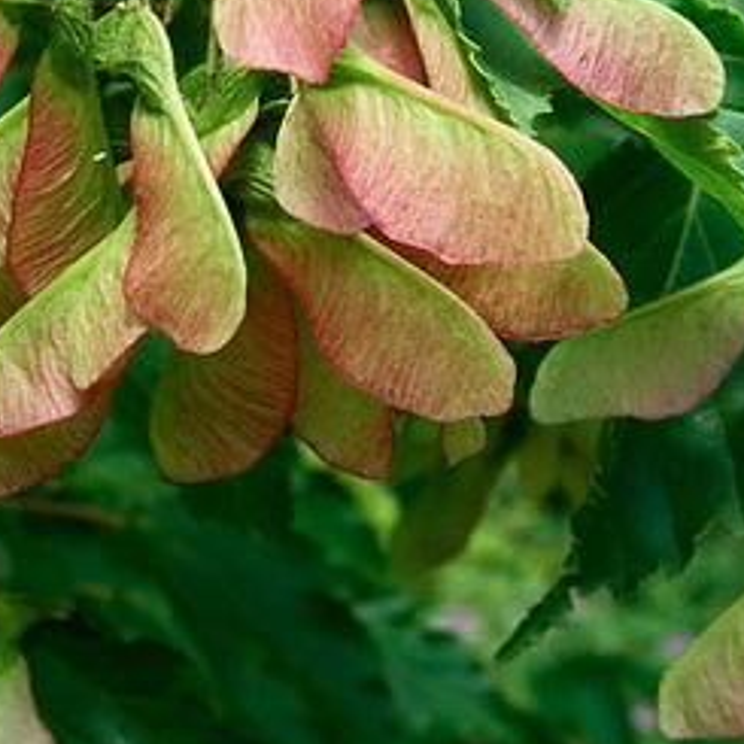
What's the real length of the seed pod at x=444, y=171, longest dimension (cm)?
About 2.5 cm.

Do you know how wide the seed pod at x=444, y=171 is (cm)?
About 1.2 cm.

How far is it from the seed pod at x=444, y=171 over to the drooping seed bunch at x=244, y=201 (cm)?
About 1.9 cm.

